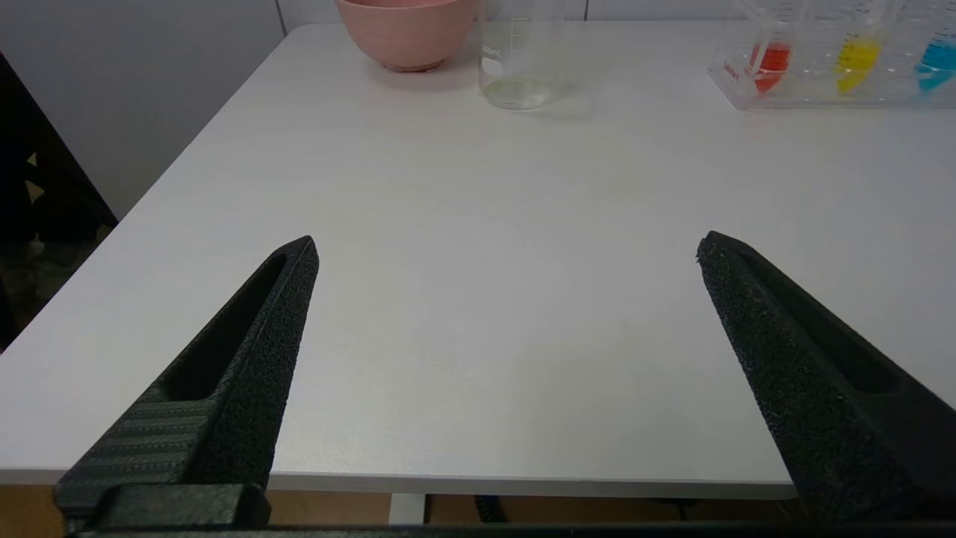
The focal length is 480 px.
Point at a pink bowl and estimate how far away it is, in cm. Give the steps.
Location: (409, 32)
Edges: (350, 35), (466, 35)
Size in pixels = 466 − 350 = 116 px
True size ≈ 11.7 cm
Depth = focal length × true size ÷ size in pixels = 480 × 11.7 ÷ 116 = 48.4 cm
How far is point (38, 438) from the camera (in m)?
0.229
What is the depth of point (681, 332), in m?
0.261
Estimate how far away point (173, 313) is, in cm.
28.2
